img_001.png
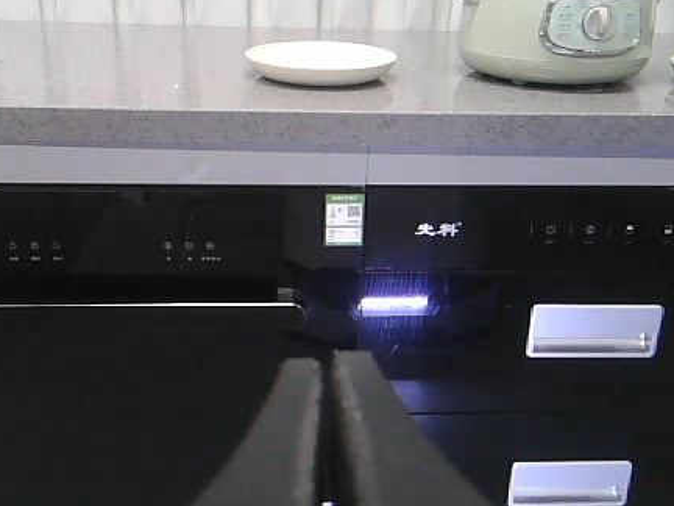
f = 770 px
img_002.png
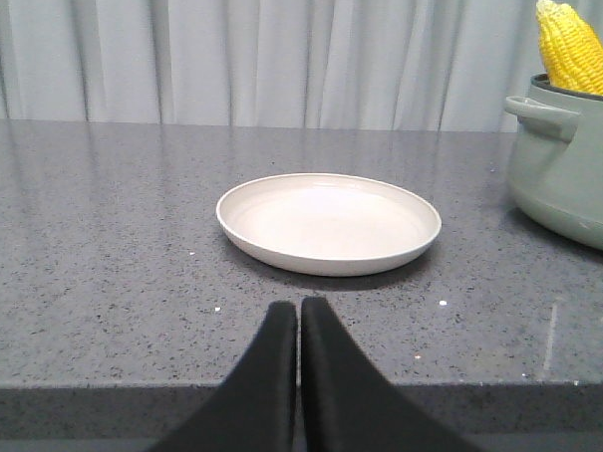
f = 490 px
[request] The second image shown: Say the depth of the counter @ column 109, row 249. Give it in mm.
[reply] 418
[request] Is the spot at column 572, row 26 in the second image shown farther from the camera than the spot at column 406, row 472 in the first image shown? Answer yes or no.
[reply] Yes
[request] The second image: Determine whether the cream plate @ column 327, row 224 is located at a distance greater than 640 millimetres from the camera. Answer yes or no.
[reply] No
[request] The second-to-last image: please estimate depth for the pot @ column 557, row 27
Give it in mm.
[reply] 900
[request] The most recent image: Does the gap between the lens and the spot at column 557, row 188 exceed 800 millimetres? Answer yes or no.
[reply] No
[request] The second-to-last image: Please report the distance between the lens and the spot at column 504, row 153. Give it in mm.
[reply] 871
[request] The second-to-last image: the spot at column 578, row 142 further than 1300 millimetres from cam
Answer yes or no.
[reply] No
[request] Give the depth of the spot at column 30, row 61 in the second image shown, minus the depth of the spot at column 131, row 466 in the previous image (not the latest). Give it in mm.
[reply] -213
